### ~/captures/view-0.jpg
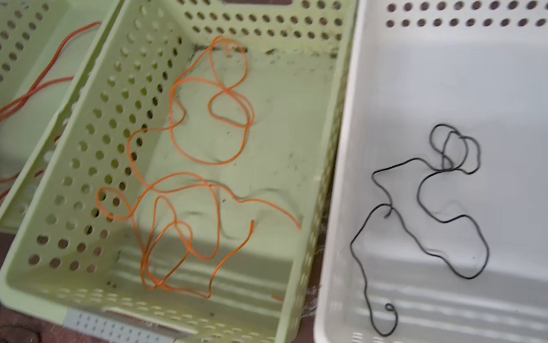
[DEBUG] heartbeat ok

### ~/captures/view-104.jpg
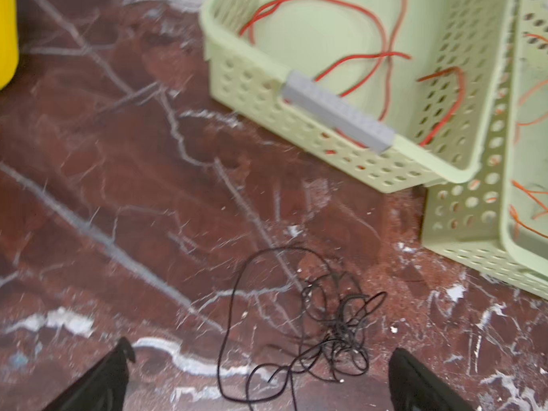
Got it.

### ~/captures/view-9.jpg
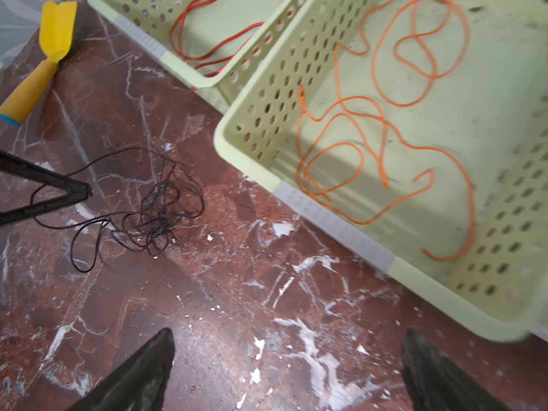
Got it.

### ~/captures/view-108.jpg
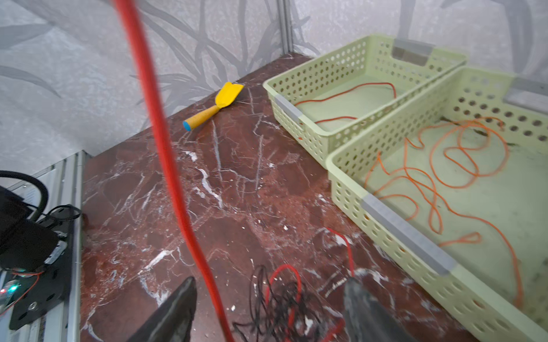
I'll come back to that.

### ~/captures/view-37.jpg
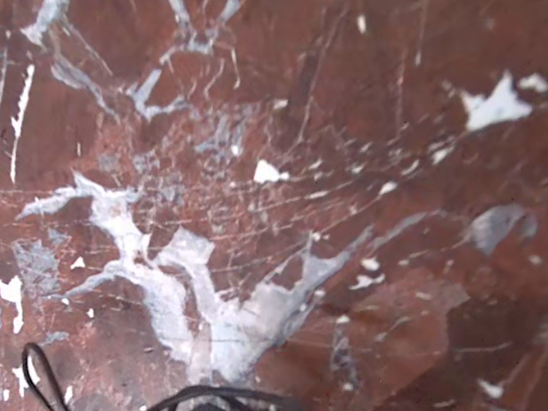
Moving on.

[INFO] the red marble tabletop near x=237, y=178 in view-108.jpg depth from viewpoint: 366 millimetres.
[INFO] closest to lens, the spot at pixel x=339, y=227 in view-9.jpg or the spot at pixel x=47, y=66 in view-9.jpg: The spot at pixel x=339, y=227 in view-9.jpg.
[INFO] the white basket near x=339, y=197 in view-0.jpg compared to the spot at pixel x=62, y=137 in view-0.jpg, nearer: The white basket near x=339, y=197 in view-0.jpg.
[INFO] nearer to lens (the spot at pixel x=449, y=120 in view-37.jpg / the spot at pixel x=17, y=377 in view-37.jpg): The spot at pixel x=449, y=120 in view-37.jpg.
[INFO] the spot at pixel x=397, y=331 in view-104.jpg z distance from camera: 250 millimetres.
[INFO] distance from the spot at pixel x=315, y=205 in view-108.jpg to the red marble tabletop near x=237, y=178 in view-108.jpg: 151 millimetres.
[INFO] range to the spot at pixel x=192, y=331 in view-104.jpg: 204 millimetres.
